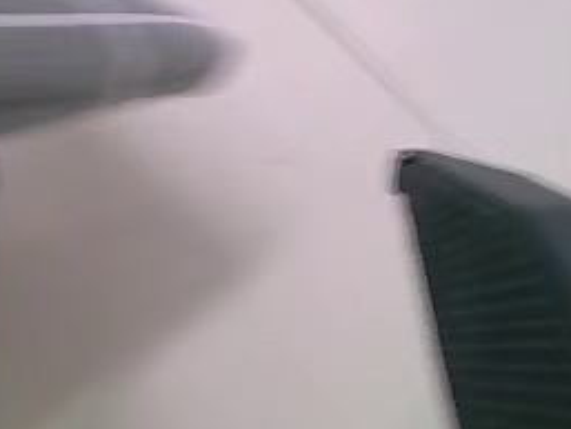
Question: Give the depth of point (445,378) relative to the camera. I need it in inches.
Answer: 3.8 inches

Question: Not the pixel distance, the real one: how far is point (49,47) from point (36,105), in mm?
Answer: 7 millimeters

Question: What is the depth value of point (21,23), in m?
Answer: 0.098 meters

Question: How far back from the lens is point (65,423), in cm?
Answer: 13.4 centimeters

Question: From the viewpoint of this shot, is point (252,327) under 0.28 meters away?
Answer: yes

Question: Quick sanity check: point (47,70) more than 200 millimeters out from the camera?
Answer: no

